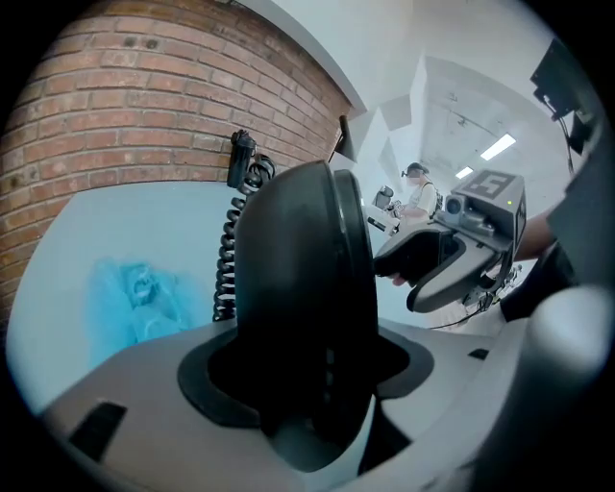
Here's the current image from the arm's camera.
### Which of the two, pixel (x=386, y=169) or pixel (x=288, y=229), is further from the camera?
pixel (x=386, y=169)

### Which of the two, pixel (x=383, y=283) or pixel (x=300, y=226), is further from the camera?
pixel (x=383, y=283)

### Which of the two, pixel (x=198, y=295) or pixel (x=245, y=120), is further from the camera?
pixel (x=245, y=120)

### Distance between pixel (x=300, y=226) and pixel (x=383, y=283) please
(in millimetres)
322 mm

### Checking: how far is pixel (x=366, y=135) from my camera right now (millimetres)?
740 mm

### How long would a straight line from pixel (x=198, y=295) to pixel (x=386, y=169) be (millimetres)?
2550 mm

